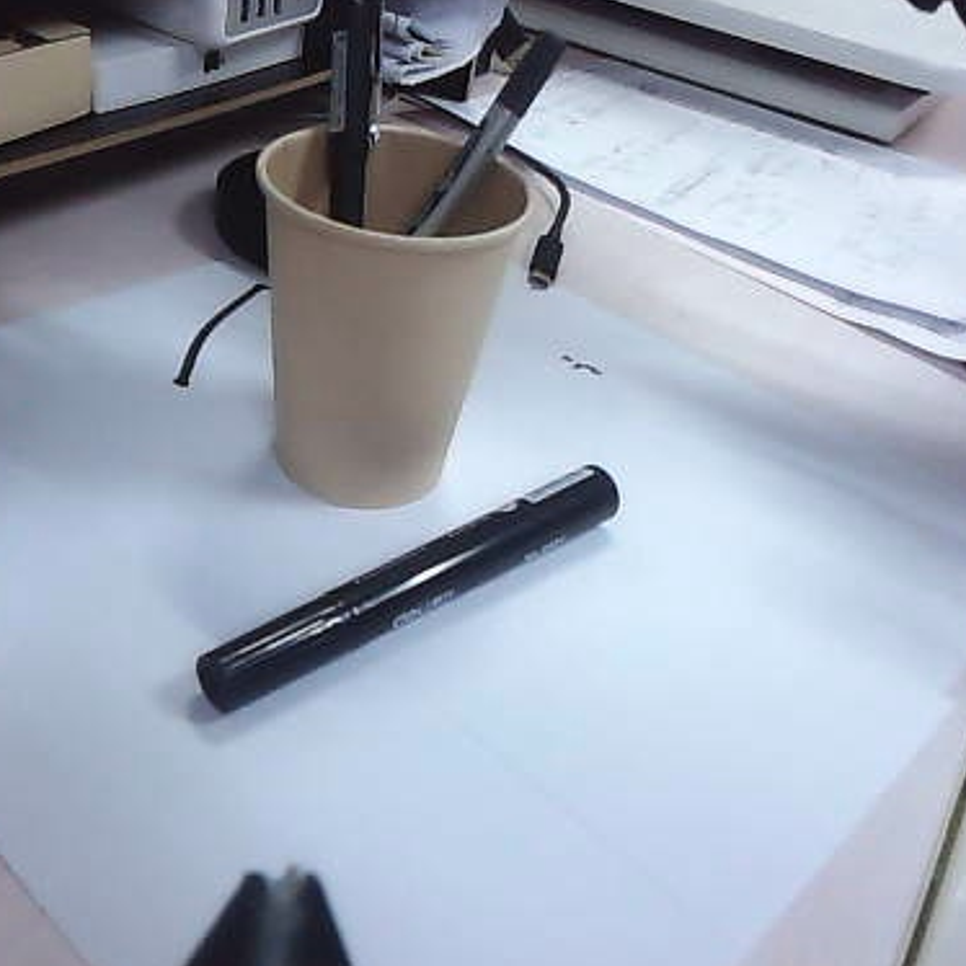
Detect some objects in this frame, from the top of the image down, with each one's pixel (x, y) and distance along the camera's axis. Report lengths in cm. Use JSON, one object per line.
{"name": "black cable", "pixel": [543, 267], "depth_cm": 49.1}
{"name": "brown paper cup", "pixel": [378, 331], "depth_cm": 29.9}
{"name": "black marker pen", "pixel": [236, 672], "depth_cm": 27.2}

